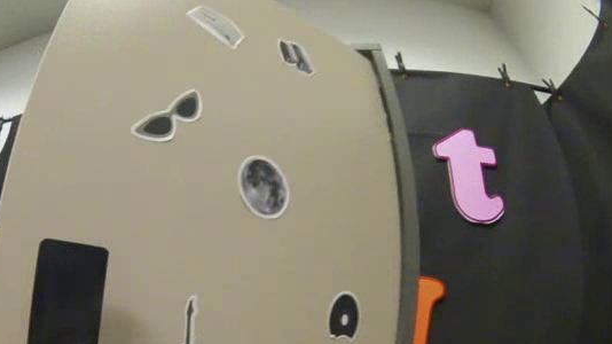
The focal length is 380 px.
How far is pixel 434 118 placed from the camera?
93.2 centimetres

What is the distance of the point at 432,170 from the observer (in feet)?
2.818

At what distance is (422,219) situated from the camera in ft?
2.632

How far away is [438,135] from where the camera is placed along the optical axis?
0.905m

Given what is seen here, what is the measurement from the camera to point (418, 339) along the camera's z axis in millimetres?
675

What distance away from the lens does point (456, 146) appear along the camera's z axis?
88.0 cm
